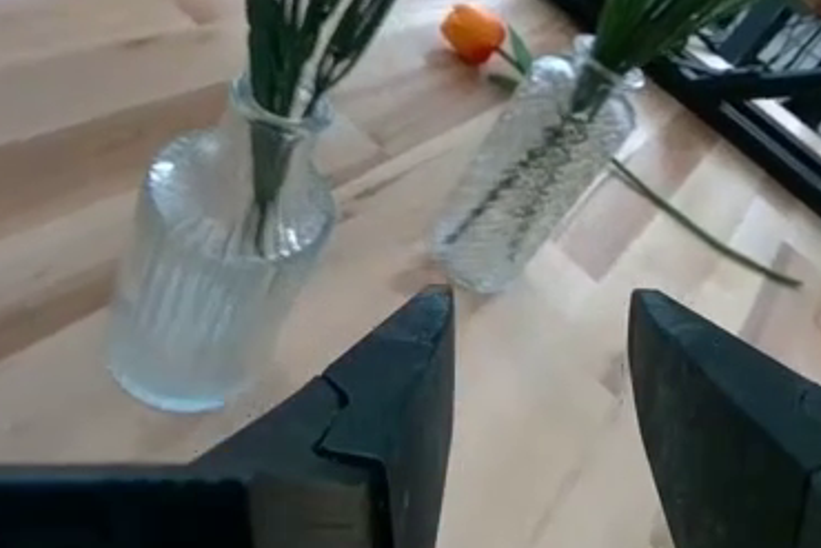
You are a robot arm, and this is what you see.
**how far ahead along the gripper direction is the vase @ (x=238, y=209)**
Approximately 10cm.

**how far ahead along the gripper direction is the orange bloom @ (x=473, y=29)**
Approximately 43cm.

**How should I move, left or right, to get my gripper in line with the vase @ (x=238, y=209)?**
From what I can see, left.

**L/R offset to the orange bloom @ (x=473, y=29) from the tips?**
Probably 2cm left.

